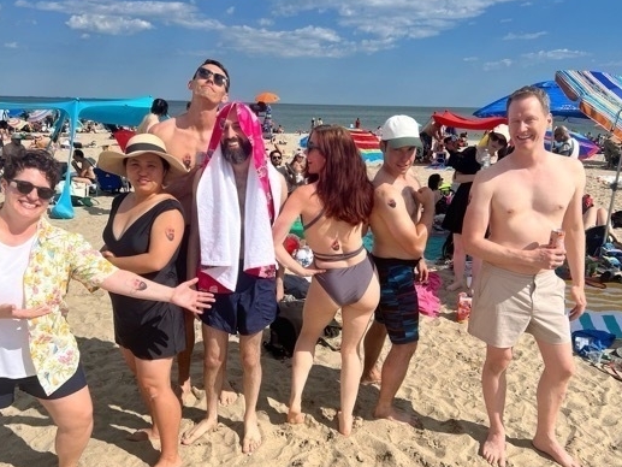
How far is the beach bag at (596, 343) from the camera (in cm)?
493.0
